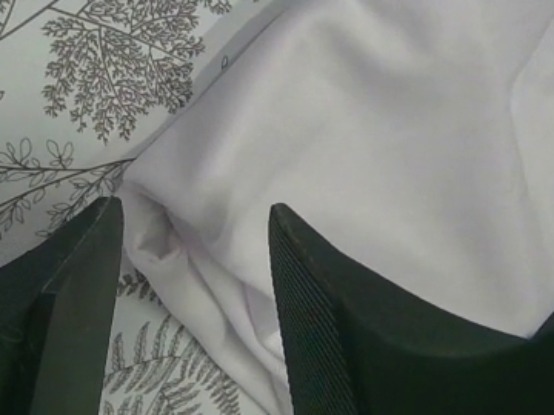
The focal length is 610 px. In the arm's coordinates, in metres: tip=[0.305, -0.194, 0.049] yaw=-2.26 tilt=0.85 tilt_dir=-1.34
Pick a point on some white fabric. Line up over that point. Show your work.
White fabric: at (425, 105)
Where the gripper would land: (156, 195)
Offset right in the image ≈ 0.091 m
Offset up in the image ≈ 0.019 m
Image right, in the arm's axes = (cos(yaw), sin(yaw)) = (cos(-2.26), sin(-2.26)) = (-0.636, -0.772)
Image up, in the arm's axes = (-sin(yaw), cos(yaw)) = (0.772, -0.636)
Move = offset right * image right + offset up * image up = 0.091 * (-0.636, -0.772) + 0.019 * (0.772, -0.636) = (-0.043, -0.082) m
Goal = tip + move = (0.305, -0.194) + (-0.043, -0.082) = (0.262, -0.276) m
Length of the move = sqrt((-0.043)^2 + (-0.082)^2) = 0.093 m
Lined up to begin with (within 0.02 m)? 0.093 >= 0.02, so no
